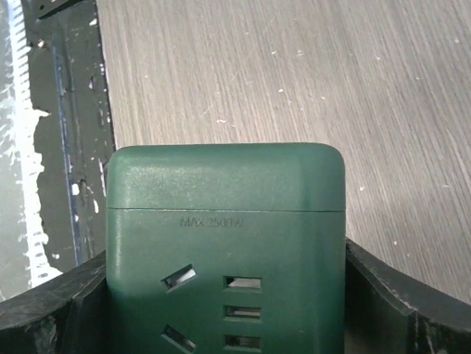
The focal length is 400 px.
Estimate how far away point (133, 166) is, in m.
0.090
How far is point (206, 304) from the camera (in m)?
0.086
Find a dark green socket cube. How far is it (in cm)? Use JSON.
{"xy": [227, 213], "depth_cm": 8.5}
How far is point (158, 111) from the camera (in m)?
0.378
